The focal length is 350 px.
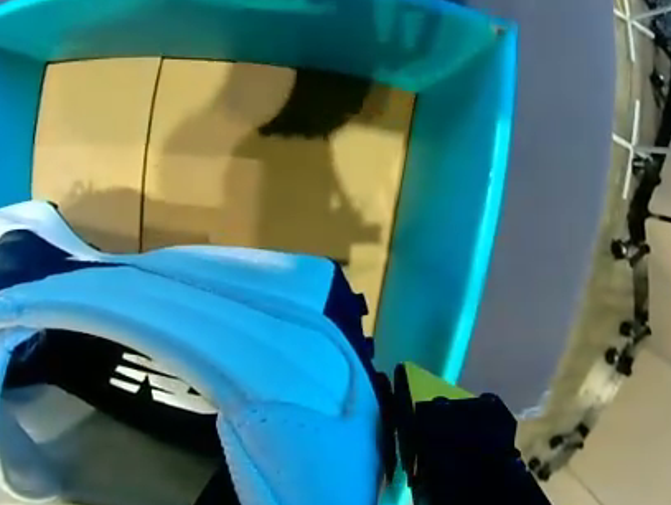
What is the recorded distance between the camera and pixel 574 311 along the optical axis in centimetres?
32.4

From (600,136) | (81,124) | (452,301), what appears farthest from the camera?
(600,136)

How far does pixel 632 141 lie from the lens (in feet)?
3.447

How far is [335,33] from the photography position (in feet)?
0.547

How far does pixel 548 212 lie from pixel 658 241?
4.488 ft

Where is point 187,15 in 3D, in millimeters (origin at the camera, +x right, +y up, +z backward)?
(-88, 129, -149)

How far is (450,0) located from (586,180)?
0.739ft

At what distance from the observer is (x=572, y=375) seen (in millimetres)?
1354

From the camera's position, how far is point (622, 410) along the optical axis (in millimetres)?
1307

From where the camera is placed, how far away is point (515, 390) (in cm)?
34.1

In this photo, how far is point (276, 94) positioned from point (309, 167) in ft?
0.206

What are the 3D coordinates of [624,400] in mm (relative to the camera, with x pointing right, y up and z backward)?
(1577, -880, -1325)

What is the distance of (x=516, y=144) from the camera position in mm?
273

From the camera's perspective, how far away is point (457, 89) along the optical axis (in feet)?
0.572

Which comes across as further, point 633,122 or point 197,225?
point 633,122

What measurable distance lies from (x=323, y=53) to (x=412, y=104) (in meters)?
0.088

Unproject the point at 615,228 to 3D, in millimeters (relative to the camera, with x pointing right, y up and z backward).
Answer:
(1216, 86, -1161)

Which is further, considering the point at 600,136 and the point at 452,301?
the point at 600,136

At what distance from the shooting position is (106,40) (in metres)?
0.178

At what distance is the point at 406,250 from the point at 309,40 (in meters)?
0.155

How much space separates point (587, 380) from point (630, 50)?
1665mm

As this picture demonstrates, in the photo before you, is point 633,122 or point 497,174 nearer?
point 497,174

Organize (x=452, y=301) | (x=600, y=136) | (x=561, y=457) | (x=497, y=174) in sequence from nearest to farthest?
(x=497, y=174) < (x=452, y=301) < (x=600, y=136) < (x=561, y=457)
